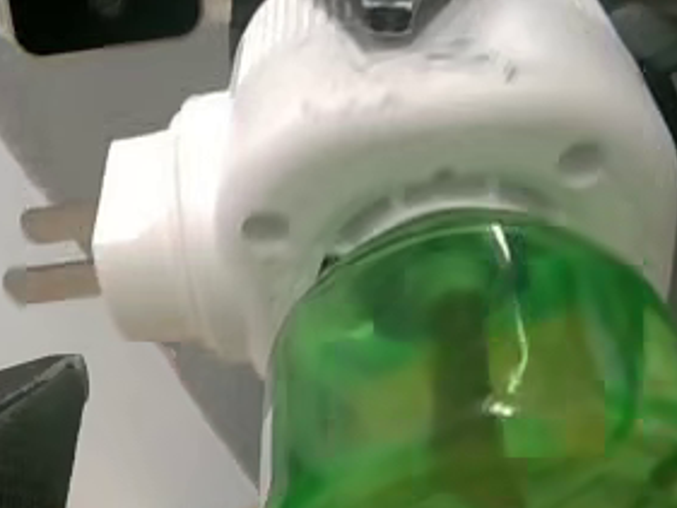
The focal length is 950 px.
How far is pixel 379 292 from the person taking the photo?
9.0 cm

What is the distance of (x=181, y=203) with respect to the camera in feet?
0.364

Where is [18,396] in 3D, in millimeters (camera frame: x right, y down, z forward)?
(-29, 13, 84)

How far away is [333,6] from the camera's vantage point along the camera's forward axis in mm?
112

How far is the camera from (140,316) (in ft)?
0.376

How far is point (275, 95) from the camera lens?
4.02 inches

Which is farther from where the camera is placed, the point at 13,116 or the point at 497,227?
the point at 13,116

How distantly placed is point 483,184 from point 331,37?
0.024 meters

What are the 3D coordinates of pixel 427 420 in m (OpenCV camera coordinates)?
(0.007, 0.014, 0.080)

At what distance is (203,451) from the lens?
66.7cm

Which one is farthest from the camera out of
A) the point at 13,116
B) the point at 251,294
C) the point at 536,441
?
the point at 13,116

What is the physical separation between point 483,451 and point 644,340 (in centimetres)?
2.1

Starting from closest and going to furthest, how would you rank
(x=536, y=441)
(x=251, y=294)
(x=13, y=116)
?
1. (x=536, y=441)
2. (x=251, y=294)
3. (x=13, y=116)

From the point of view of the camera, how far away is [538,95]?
9.6 centimetres

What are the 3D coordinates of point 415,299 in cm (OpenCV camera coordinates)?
(0.7, 0.4, 8.9)

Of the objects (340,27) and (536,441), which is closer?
(536,441)

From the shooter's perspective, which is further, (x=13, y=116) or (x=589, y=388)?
(x=13, y=116)

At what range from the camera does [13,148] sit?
2.079 feet

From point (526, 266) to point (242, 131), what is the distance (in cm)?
3.5

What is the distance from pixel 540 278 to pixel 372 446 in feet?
0.073

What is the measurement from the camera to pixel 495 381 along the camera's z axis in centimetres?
8.1

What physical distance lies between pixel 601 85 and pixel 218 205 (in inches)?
1.67
